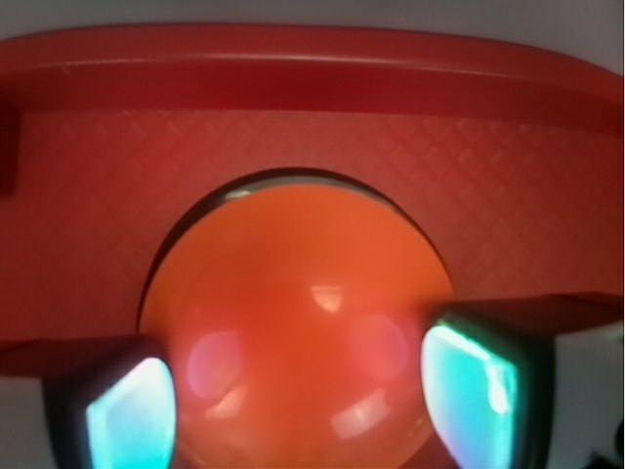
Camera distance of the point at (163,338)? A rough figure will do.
About 3 in.
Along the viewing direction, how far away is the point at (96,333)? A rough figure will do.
About 4 in.
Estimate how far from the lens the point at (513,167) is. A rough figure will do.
About 4 in.
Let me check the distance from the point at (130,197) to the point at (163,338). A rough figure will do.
About 2 in.
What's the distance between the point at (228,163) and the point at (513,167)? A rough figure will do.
About 4 in.
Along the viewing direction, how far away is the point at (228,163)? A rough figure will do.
About 4 in.
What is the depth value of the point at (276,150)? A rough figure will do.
About 4 in.
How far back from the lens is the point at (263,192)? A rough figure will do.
About 3 in.
